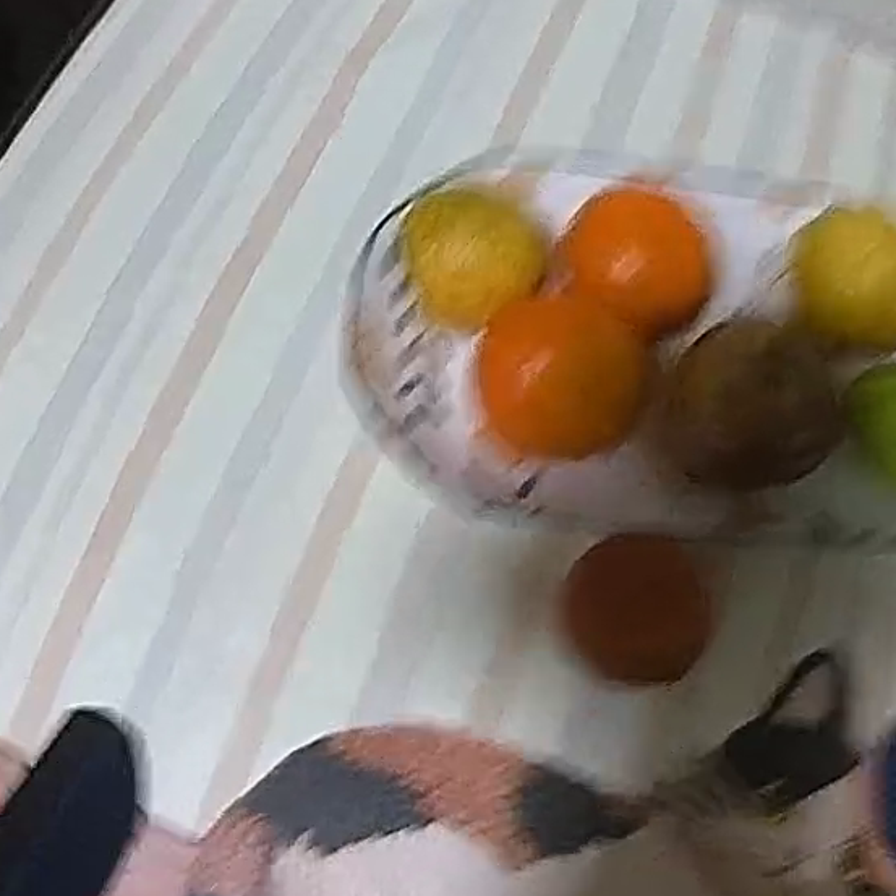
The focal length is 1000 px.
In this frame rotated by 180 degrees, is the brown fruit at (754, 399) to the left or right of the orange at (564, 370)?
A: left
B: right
A
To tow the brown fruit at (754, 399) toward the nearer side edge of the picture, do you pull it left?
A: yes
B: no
B
